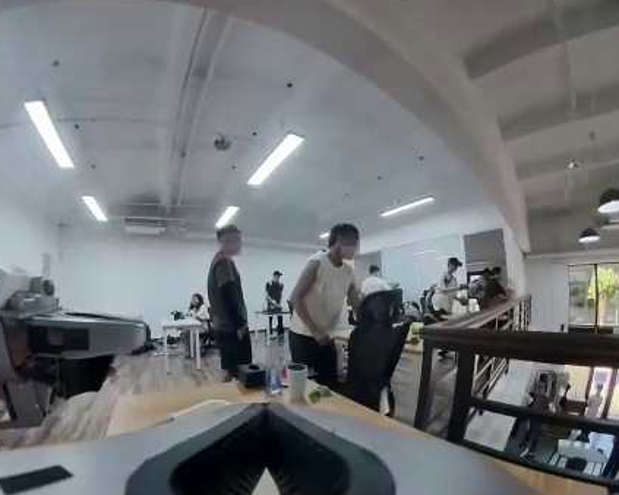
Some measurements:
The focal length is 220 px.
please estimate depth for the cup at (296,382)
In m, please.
approx. 0.69 metres
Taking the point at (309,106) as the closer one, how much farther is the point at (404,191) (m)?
approx. 2.57 metres
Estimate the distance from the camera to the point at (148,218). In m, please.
approx. 4.43 metres
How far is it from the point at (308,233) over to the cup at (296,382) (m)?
approx. 5.69 metres
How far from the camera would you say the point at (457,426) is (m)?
approx. 0.56 metres
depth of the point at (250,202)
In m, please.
approx. 5.43 metres
